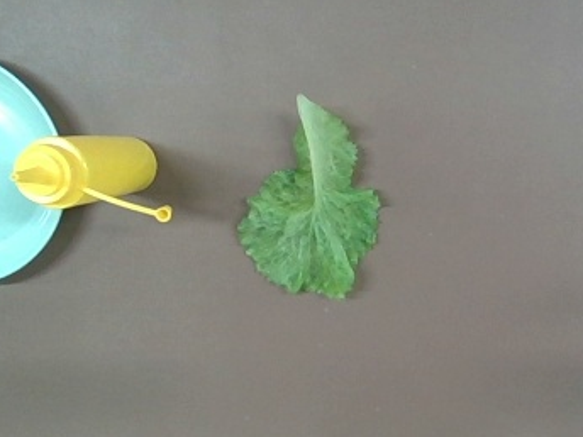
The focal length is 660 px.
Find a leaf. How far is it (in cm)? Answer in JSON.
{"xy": [307, 229], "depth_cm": 56.3}
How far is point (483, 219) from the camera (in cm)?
57.5
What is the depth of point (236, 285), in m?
0.59
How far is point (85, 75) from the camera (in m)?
0.55
